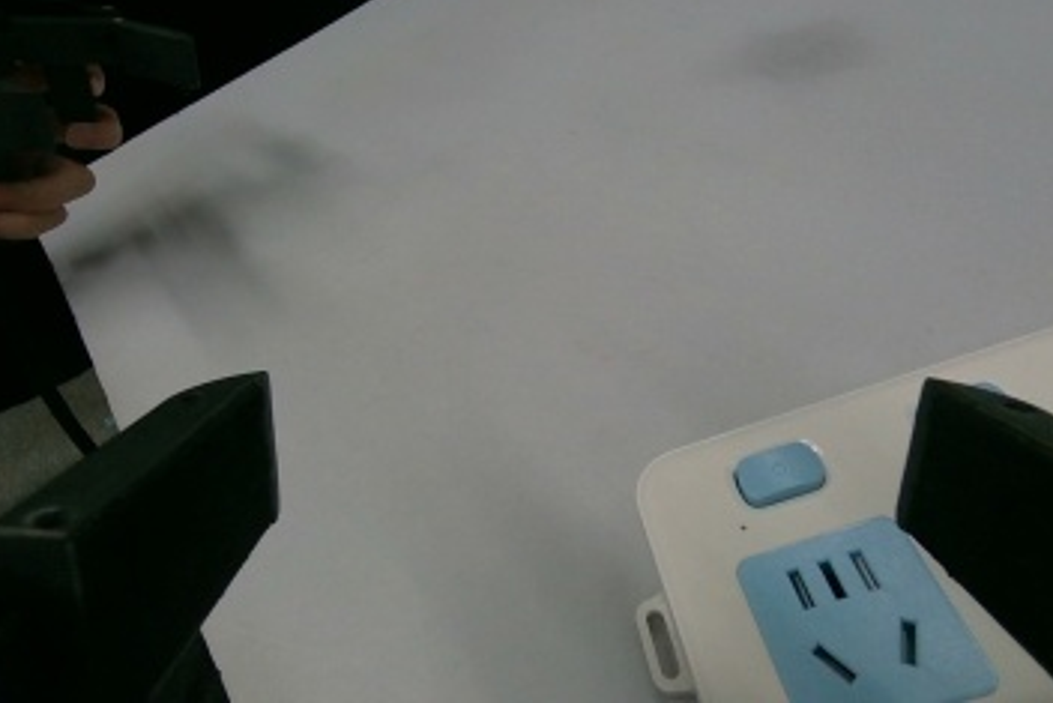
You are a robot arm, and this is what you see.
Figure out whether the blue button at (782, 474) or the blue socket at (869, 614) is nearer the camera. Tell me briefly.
the blue socket
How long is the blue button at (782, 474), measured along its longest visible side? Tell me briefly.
Somewhere around 0.7 in.
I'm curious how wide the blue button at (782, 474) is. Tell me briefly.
Best guess: 0.4 in.
